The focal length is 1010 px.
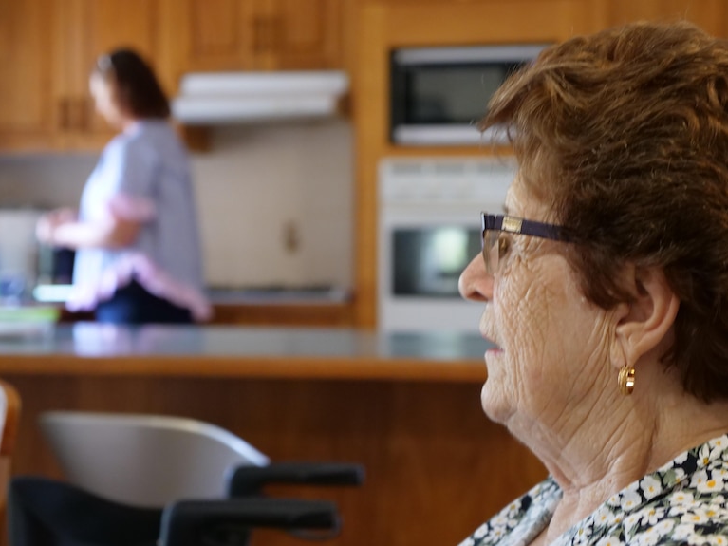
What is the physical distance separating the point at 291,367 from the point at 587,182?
3.54 ft

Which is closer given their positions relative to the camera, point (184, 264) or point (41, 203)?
point (184, 264)

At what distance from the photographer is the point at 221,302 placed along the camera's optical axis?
3.67 meters

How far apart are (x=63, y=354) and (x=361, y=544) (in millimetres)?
660

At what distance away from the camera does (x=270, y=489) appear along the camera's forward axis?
201 cm

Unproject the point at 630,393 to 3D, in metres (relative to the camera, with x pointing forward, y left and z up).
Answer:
(0.80, -0.21, -0.10)

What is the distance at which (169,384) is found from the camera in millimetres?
1973

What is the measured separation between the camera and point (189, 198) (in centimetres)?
302

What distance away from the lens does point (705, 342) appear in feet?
2.51

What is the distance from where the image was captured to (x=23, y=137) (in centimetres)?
411

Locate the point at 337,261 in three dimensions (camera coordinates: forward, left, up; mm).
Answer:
(4207, 110, 47)

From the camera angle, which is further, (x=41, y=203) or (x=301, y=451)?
(x=41, y=203)

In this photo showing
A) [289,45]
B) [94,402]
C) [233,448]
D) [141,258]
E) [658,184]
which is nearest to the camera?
[658,184]

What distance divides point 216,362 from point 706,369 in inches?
45.2

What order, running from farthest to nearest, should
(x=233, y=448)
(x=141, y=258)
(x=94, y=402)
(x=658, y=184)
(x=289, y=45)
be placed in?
(x=289, y=45)
(x=141, y=258)
(x=94, y=402)
(x=233, y=448)
(x=658, y=184)

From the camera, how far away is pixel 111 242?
289 cm

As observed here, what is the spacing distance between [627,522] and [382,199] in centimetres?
281

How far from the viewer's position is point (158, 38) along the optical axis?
3.91 m

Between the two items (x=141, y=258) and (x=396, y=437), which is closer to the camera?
(x=396, y=437)

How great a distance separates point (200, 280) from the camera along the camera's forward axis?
10.5ft

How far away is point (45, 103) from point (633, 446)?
369 centimetres

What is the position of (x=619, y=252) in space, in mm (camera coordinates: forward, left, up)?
(769, -194, 16)

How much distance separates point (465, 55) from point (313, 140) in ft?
3.09
